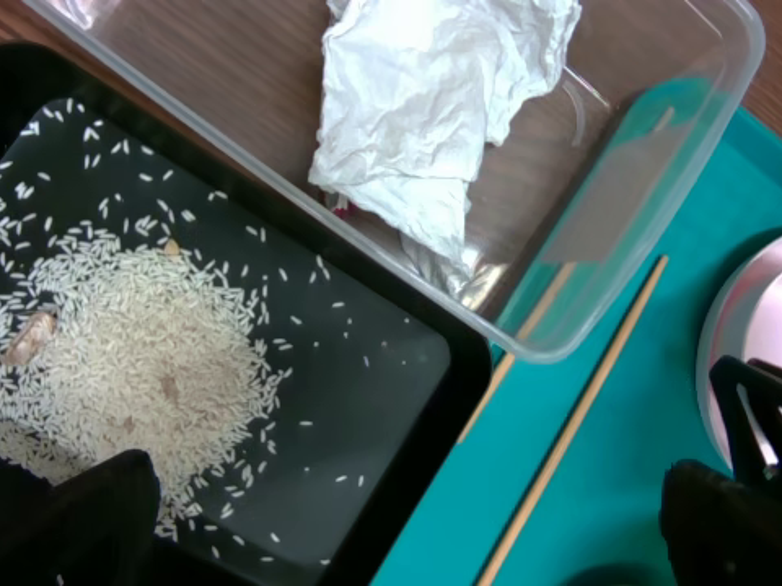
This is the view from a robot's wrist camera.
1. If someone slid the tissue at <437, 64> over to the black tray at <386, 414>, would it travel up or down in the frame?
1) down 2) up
1
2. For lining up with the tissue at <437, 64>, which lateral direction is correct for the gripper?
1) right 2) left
1
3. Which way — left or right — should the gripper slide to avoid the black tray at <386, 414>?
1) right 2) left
1
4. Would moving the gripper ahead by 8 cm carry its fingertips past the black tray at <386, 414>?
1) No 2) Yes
1
